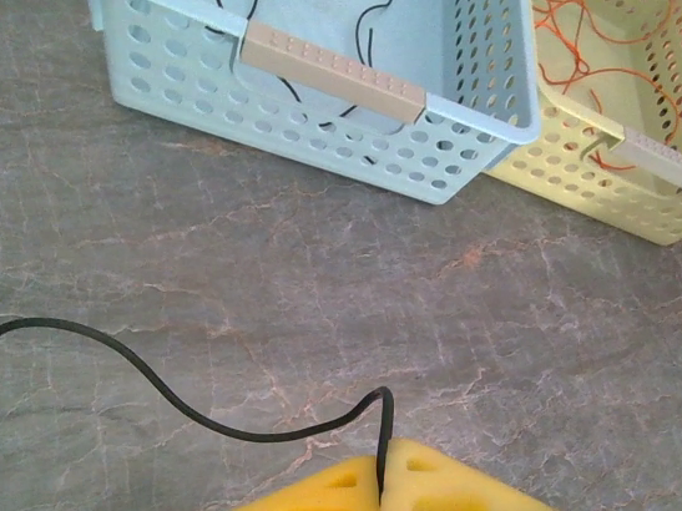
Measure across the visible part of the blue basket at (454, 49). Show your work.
True size ≈ 21.1 cm
Edge pixels: (114, 95), (536, 95)
Apparent size = 536 − 114 = 422 px
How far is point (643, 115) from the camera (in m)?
0.45
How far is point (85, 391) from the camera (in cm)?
19.5
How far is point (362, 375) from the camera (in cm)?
24.6
